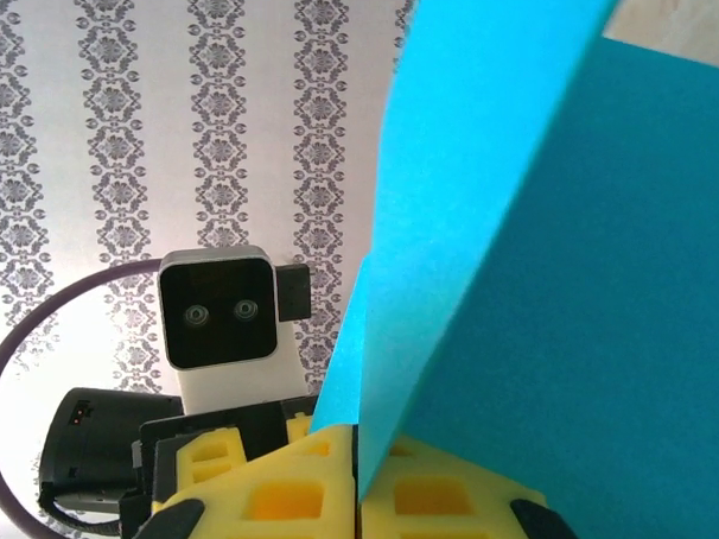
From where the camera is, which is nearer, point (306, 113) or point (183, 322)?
point (183, 322)

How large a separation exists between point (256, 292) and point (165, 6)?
559 millimetres

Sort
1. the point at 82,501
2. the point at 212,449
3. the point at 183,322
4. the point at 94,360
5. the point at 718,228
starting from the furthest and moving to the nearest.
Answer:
1. the point at 94,360
2. the point at 82,501
3. the point at 183,322
4. the point at 212,449
5. the point at 718,228

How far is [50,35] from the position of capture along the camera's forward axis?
0.565 meters

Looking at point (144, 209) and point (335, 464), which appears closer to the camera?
point (335, 464)

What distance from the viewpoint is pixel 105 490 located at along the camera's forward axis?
0.222m

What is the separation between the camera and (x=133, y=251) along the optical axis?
638mm

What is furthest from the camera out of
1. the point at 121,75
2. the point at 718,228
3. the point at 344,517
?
the point at 121,75

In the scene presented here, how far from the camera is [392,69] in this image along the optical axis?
2.073 ft

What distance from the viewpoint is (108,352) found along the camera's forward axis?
0.638m

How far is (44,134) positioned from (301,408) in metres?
0.602

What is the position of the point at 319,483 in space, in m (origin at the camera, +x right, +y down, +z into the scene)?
(-0.006, 0.032, 0.069)

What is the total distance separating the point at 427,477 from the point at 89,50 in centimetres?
68.4

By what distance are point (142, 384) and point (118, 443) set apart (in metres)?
0.473

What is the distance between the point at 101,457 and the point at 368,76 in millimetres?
556

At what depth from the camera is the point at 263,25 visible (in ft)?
1.968

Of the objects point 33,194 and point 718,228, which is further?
point 33,194

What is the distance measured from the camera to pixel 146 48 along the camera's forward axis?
0.587 meters

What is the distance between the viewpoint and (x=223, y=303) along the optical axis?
18.1 cm

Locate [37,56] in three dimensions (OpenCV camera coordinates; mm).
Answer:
(-396, -262, 568)

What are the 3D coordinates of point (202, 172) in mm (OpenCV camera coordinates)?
(-214, -131, 633)

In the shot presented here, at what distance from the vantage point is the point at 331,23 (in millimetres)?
609

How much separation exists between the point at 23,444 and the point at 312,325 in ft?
1.452
